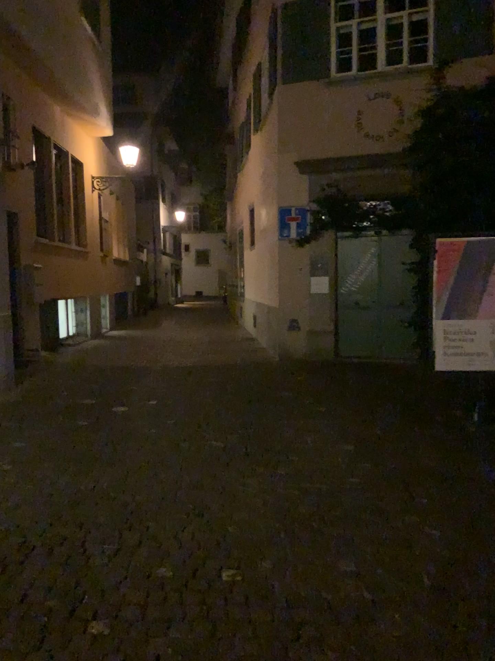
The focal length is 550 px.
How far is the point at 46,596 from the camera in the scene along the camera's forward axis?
264cm

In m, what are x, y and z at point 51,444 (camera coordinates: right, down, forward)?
(-1.71, 1.06, 4.82)

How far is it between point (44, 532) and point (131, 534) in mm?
518

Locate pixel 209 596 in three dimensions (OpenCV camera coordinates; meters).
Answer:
(-0.18, 1.34, 2.69)

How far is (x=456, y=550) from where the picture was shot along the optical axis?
127 inches

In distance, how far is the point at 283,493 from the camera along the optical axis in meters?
3.94

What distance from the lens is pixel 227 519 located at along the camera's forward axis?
3525 millimetres

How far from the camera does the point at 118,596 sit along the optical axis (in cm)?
266

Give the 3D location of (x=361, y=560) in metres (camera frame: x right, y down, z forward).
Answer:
(0.65, 1.34, 3.12)

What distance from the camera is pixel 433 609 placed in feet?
8.69

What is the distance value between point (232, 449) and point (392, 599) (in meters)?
2.28

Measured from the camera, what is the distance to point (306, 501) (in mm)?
3834

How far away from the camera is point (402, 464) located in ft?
14.7

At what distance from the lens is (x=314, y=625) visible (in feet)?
8.27
